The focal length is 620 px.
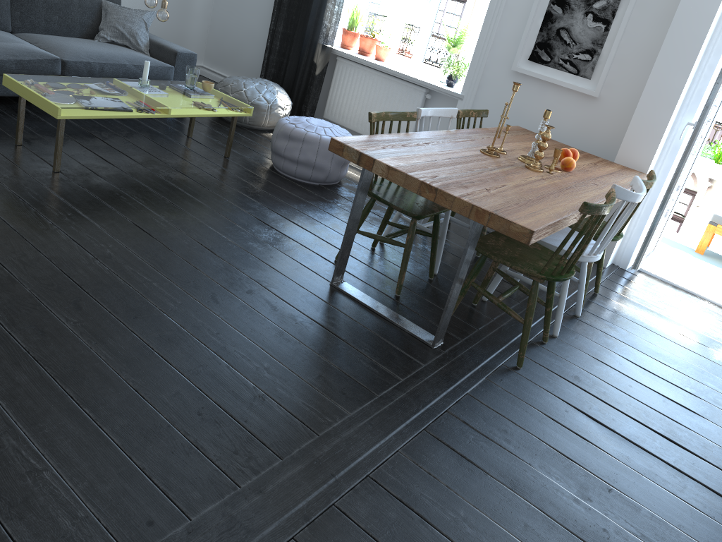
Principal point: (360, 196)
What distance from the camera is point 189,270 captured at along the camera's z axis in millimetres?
2820

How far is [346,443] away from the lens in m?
2.03

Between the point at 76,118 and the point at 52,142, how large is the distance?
65cm

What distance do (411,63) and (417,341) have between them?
361 centimetres

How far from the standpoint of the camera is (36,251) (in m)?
2.63

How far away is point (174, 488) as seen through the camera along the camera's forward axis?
5.58 ft

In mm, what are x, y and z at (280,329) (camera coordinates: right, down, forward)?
(-334, 547, 2569)

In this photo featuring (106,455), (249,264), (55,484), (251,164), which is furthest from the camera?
(251,164)

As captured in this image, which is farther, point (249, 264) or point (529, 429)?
point (249, 264)

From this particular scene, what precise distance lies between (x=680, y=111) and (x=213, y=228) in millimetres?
3099

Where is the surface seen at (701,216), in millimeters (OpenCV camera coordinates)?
(6312, 359, 11520)

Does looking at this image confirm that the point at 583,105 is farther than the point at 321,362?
Yes

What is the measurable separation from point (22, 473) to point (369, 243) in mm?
2295

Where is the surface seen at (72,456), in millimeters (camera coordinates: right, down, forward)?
(-795, 717, 1713)

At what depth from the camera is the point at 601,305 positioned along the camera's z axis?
370 centimetres

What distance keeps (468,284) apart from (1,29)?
13.2 feet

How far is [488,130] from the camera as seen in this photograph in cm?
409

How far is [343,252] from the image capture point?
2.99 m

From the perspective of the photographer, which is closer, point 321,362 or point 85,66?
point 321,362

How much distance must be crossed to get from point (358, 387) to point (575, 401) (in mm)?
983

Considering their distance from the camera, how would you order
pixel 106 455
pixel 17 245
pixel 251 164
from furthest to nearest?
pixel 251 164
pixel 17 245
pixel 106 455

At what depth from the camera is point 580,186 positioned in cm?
324

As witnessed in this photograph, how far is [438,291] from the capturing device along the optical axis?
3.29 meters
